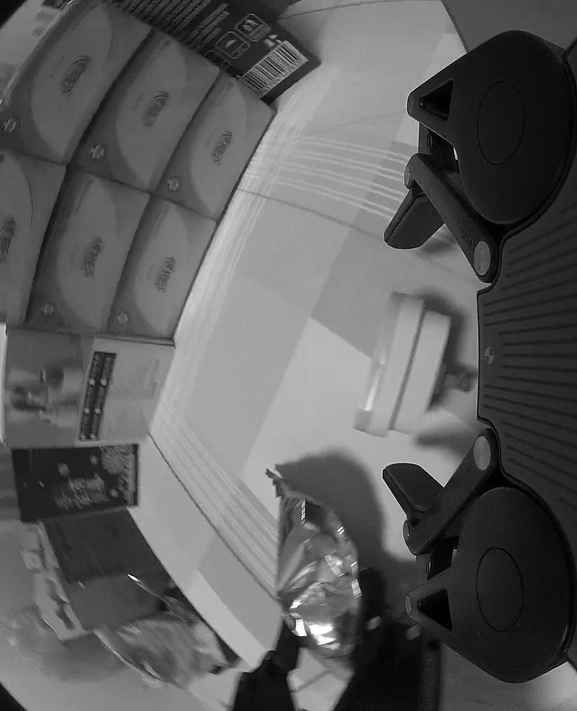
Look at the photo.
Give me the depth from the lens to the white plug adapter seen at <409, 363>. Roughly 127 millimeters.
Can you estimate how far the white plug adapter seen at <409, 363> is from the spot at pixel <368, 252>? Roughly 103 millimeters.
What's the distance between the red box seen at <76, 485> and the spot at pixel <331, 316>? Roughly 331 millimeters.
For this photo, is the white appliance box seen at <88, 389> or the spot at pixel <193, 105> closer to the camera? The spot at pixel <193, 105>.
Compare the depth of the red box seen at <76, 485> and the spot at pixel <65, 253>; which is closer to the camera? The spot at pixel <65, 253>.
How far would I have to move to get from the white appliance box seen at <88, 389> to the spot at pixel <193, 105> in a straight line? Roughly 273 millimeters.
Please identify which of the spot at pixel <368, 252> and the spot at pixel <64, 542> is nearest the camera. The spot at pixel <368, 252>.
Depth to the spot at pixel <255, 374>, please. Roughly 253 millimeters.
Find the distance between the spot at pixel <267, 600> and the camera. Roughly 230 millimeters.
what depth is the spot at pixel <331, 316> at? Roughly 216 millimeters.
